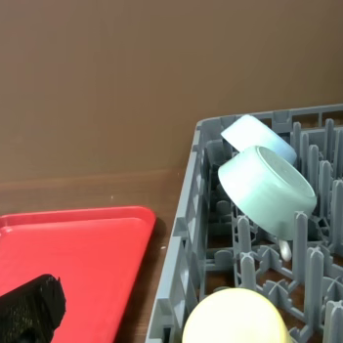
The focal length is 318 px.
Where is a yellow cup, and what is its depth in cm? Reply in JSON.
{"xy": [234, 321], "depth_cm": 17.9}
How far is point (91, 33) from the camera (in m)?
0.536
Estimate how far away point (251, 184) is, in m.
0.318
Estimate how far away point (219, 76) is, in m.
0.553
